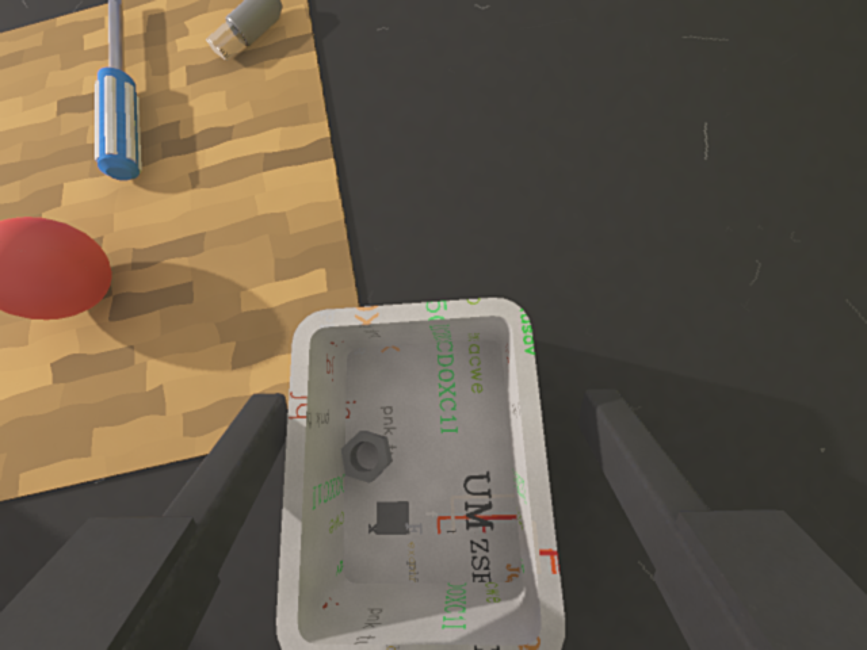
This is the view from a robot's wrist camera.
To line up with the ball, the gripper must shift left.
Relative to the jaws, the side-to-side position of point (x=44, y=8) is 249 mm left.
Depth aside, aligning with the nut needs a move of 30 mm left and 26 mm down.
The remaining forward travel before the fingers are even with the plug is 147 mm.
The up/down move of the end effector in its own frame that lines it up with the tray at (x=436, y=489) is 36 mm down.
